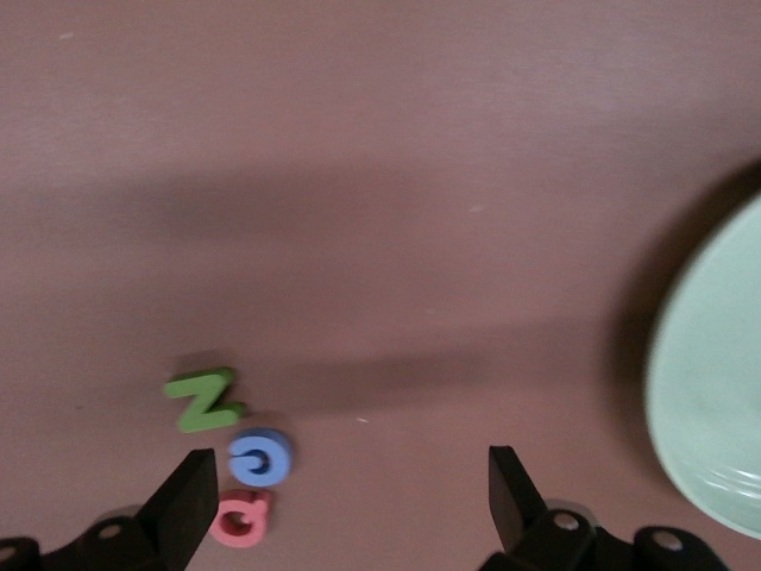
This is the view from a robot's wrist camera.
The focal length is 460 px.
**In a straight line, how far is the pale mint round plate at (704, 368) from the fingertips?**
7.0 inches.

